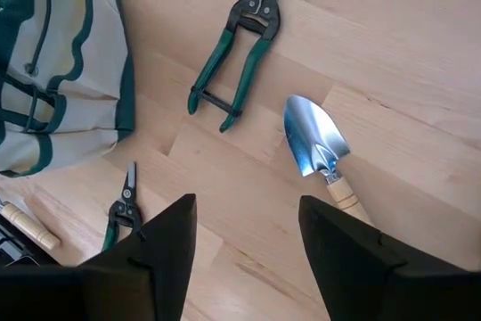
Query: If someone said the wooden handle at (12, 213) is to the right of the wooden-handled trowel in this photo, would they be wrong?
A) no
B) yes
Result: B
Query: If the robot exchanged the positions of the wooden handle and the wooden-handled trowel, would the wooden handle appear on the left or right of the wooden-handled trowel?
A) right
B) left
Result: A
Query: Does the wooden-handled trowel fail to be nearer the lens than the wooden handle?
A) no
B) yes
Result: A
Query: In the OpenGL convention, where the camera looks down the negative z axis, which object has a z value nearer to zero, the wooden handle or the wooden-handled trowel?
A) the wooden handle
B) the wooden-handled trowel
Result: B
